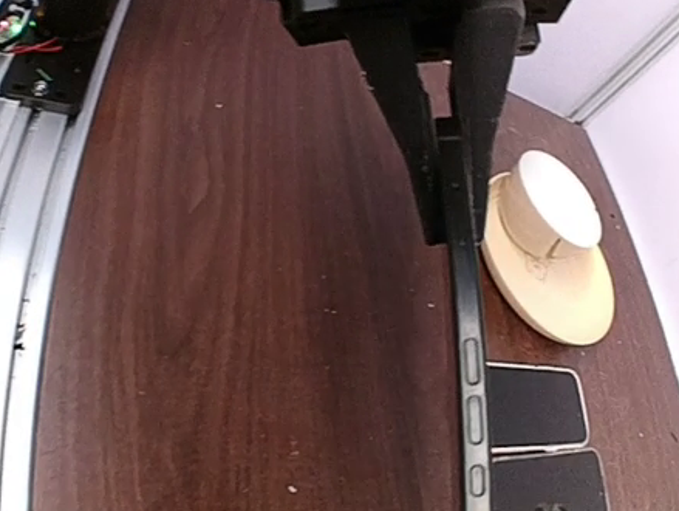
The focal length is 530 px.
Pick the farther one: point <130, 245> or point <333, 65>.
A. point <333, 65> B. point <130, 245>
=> A.
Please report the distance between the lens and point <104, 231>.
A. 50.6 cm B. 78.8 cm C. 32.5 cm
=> C.
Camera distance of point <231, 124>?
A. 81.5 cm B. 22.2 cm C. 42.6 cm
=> C.
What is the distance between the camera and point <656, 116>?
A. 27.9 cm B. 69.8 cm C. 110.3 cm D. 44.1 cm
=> B.
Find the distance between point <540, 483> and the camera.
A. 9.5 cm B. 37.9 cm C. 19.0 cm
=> B.
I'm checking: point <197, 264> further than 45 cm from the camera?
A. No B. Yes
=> A.
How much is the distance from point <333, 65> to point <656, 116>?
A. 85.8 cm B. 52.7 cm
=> B.
